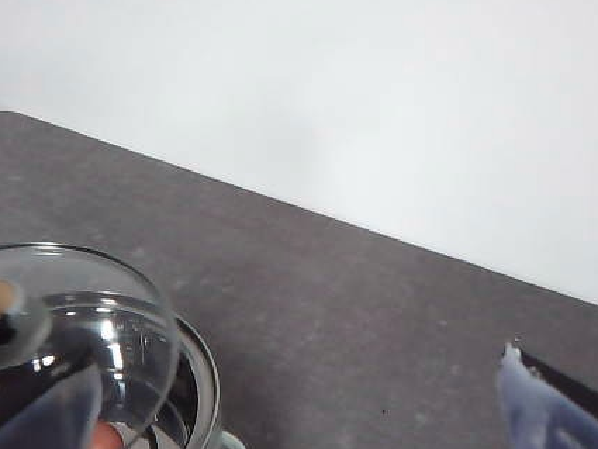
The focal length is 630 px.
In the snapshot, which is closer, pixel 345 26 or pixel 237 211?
pixel 345 26

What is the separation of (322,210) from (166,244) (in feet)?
0.755

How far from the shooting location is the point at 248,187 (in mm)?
956

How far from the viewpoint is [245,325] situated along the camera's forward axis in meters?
0.739

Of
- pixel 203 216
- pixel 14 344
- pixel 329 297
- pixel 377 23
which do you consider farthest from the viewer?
pixel 203 216

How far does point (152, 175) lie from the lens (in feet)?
3.159

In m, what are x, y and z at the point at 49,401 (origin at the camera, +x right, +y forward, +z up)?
(-0.042, 0.106, -0.030)

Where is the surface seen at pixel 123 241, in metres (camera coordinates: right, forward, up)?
(-0.231, 0.835, -0.022)

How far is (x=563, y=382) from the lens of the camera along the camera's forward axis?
4.41 inches

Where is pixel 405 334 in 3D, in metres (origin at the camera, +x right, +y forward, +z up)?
(0.127, 0.752, -0.131)

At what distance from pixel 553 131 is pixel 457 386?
306 mm

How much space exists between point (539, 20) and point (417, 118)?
0.178m

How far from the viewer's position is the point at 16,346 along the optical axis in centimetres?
44.8

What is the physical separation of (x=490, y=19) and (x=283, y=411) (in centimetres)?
46.8

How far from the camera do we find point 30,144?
3.278ft

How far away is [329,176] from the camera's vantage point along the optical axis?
0.886m

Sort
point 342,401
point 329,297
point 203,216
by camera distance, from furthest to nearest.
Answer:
point 203,216, point 329,297, point 342,401

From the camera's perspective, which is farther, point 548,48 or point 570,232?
point 570,232

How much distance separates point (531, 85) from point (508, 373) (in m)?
0.639

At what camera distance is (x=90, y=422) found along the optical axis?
126 mm

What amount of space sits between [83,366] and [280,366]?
0.593m

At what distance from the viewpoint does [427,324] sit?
0.767 meters

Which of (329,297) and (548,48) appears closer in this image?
(548,48)
